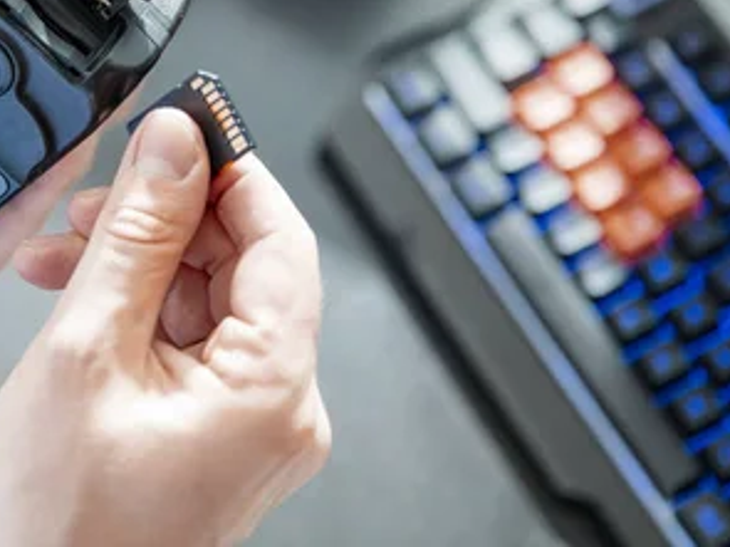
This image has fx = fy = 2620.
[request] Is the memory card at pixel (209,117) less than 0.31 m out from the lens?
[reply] no
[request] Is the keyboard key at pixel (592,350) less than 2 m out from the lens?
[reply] yes
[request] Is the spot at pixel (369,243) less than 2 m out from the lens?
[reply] yes
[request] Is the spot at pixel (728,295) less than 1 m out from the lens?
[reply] yes
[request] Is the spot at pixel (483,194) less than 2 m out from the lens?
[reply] yes
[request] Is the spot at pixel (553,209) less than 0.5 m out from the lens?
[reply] no
